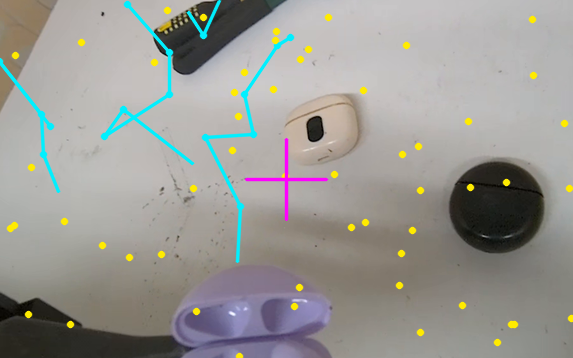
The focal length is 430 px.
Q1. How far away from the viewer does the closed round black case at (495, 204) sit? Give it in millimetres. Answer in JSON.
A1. {"answer_mm": 231}

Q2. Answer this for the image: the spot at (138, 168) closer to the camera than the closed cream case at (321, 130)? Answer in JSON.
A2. {"answer": false}

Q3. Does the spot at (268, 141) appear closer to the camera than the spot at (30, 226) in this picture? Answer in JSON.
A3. {"answer": true}

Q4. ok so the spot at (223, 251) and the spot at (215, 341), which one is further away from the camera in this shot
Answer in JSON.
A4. {"answer": "spot at (223, 251)"}

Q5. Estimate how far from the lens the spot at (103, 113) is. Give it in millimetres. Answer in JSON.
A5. {"answer_mm": 460}

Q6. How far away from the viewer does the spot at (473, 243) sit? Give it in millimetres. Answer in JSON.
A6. {"answer_mm": 237}

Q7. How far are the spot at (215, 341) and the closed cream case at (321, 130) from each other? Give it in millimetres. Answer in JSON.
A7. {"answer_mm": 192}

